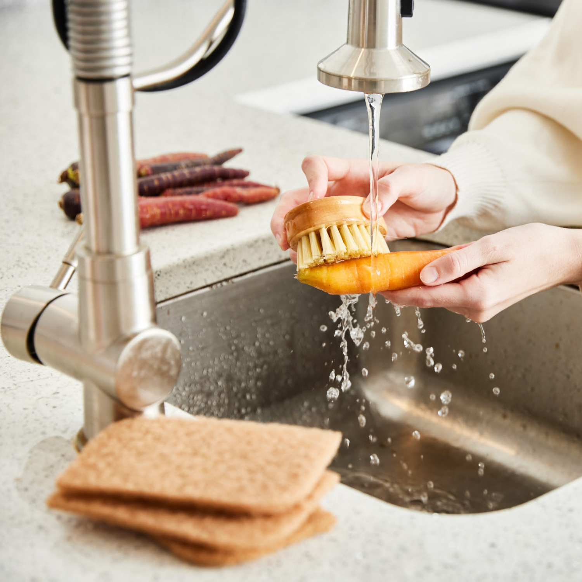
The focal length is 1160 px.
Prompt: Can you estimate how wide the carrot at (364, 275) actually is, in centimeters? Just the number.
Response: 2.5

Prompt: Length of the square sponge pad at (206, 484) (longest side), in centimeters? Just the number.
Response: 14.4

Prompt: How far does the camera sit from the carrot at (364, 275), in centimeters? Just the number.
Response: 81.2

